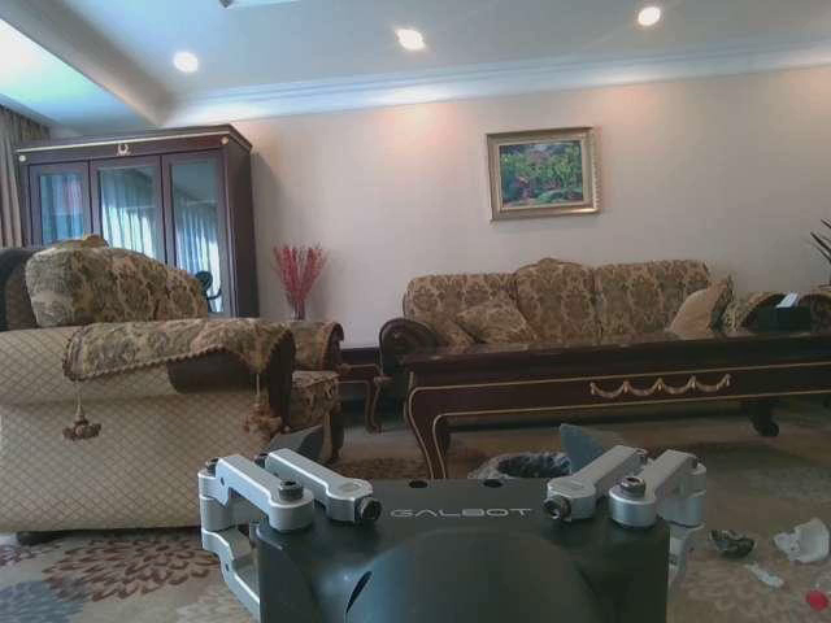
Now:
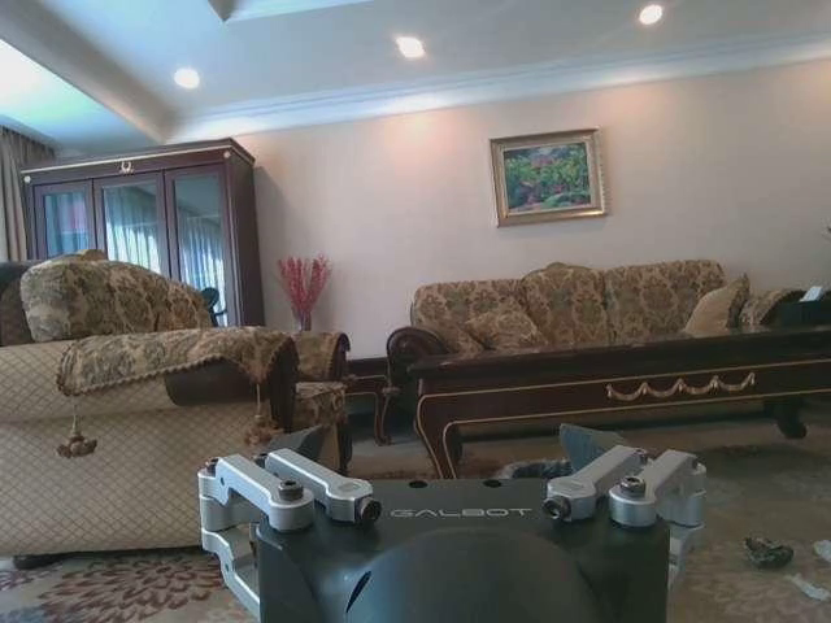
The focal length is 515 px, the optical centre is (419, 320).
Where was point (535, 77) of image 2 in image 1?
[533, 73]
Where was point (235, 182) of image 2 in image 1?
[232, 168]
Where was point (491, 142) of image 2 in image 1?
[487, 136]
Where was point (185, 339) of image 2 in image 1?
[187, 329]
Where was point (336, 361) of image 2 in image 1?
[331, 350]
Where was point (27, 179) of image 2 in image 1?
[22, 158]
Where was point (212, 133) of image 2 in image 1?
[210, 117]
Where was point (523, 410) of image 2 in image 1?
[510, 405]
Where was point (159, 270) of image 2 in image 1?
[154, 254]
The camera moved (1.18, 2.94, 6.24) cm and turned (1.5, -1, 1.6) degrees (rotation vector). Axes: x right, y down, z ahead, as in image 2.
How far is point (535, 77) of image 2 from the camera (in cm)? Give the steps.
Same point in image 1: (533, 73)
Lens distortion: small
Without the rotation = (533, 73) rotated by (-1.5, 1, -1.6) degrees = (534, 85)
Disparity in y = 85 - 77 = 8 px, too small to triangulate
Depth by eye ~ 376.9 cm
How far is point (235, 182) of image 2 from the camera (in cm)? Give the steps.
Same point in image 1: (232, 168)
Lens distortion: small
Without the rotation = (232, 168) rotated by (-1.5, 1, -1.6) degrees = (239, 189)
Disparity in y = 189 - 182 = 7 px, too small to triangulate
Depth by eye ~ 355.5 cm
